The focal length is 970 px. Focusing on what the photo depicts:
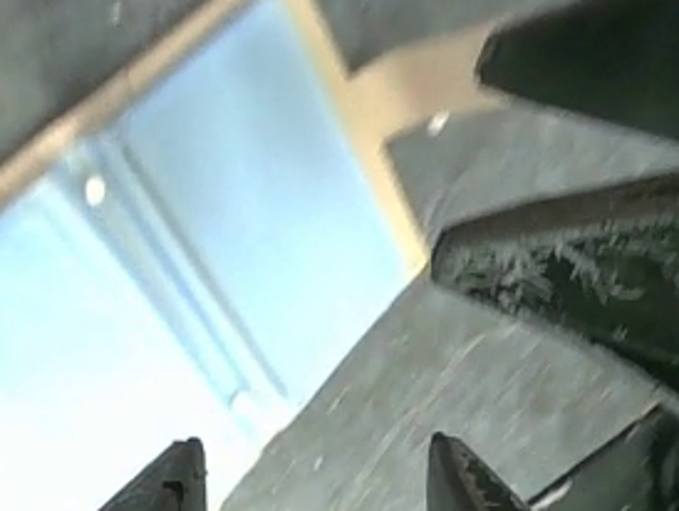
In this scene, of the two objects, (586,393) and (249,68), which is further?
(586,393)

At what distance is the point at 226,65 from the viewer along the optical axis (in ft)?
0.796

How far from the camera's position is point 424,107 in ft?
0.972

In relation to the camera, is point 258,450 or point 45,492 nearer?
point 45,492

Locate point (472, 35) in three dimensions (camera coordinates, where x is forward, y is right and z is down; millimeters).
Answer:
(307, 41, -67)

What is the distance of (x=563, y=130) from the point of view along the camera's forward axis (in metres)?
0.346

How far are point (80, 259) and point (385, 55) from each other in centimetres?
11.2

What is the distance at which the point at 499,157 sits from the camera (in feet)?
1.064

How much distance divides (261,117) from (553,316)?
10.7cm

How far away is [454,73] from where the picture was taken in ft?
0.996

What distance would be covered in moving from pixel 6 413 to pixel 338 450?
11.0 cm

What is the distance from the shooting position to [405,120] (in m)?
0.290

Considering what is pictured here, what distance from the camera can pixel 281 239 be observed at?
0.258 metres

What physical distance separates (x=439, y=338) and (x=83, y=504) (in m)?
0.132

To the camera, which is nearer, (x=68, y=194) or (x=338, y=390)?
(x=68, y=194)

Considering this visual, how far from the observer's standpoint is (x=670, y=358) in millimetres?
173

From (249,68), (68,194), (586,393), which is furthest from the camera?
(586,393)

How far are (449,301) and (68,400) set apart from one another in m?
0.138

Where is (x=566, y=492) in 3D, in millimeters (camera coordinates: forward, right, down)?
(378, 89, 94)

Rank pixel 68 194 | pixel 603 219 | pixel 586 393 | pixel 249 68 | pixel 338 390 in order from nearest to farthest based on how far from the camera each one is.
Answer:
pixel 603 219 < pixel 68 194 < pixel 249 68 < pixel 338 390 < pixel 586 393

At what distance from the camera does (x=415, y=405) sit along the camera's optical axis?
0.311 meters

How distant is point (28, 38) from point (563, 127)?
198 mm

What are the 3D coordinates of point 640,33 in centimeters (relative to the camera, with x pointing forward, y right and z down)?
(20.5, 6.2, -4.5)
